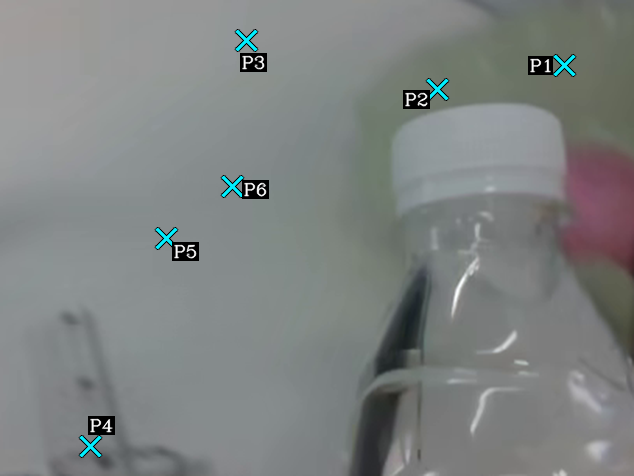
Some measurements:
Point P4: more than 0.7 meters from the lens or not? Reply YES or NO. NO.
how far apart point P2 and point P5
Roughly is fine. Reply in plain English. Roughly 0.16 meters in a straight line.
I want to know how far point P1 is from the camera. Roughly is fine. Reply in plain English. Its depth is about 0.49 meters.
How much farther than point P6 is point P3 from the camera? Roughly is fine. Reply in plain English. Around 0.13 meters, I think.
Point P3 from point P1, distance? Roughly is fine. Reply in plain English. They're about 0.23 meters apart.
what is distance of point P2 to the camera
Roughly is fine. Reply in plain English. It's 0.48 meters away.
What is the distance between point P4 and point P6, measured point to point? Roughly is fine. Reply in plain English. About 0.18 meters apart.
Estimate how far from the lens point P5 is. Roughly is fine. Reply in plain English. It's roughly 0.48 meters from the lens.
